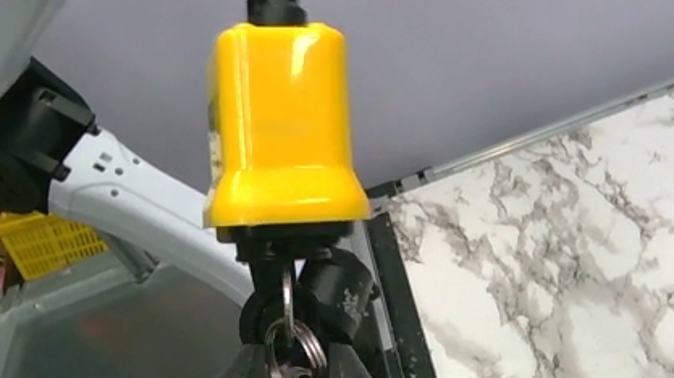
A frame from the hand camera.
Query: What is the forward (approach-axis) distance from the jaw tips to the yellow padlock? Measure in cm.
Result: 0.7 cm
